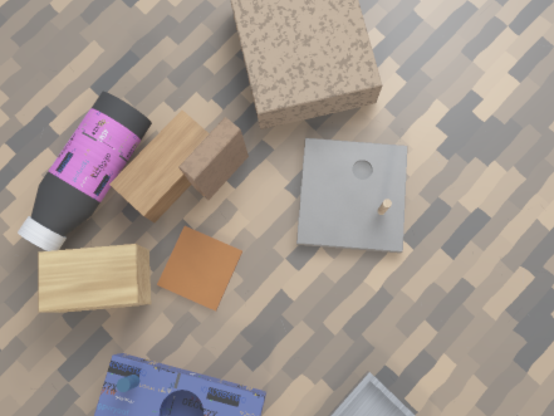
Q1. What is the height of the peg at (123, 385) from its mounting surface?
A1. about 1.0 inches

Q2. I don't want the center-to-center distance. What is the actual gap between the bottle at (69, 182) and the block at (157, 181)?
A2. about 0.2 inches

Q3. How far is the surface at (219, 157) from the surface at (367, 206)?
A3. about 4.7 inches

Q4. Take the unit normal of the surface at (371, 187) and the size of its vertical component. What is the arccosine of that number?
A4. about 0°

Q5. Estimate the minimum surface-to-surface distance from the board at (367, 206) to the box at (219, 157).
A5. about 1.6 inches

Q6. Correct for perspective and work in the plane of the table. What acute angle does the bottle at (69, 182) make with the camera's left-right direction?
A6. about 59°

